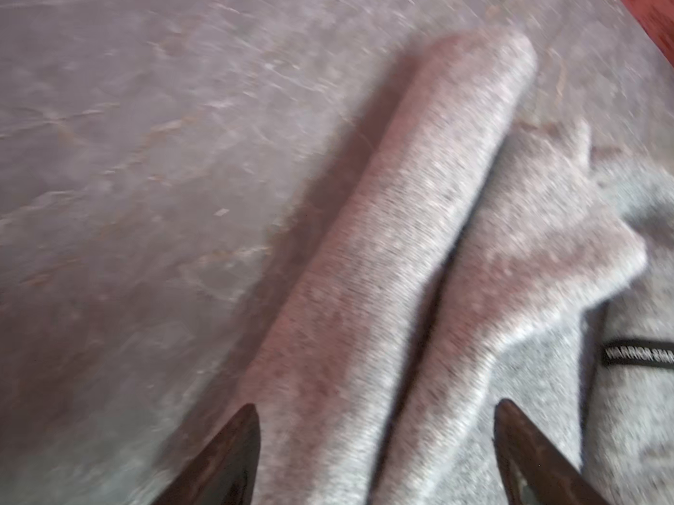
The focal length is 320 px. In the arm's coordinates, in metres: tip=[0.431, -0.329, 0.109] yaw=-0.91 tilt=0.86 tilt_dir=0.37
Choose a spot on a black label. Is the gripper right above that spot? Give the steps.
Black label: pixel (642, 353)
Spot straight below the gripper: (342, 397)
Error right in the image ≈ 0.203 m
Error up in the image ≈ 0.016 m
Image right, in the arm's axes = (cos(yaw), sin(yaw)) = (cos(-0.91), sin(-0.91)) = (0.614, -0.790)
Image up, in the arm's axes = (-sin(yaw), cos(yaw)) = (0.790, 0.614)
Move = error right · image right + error up · image up = 0.203 · (0.614, -0.790) + 0.016 · (0.790, 0.614) = (0.137, -0.151) m
New position = tip + move = (0.431, -0.329) + (0.137, -0.151) = (0.568, -0.480) m
Distance to move = √(0.137² + (-0.151)²) = 0.204 m
Lined up (within 0.02 m)? 0.204 ≥ 0.02, so no
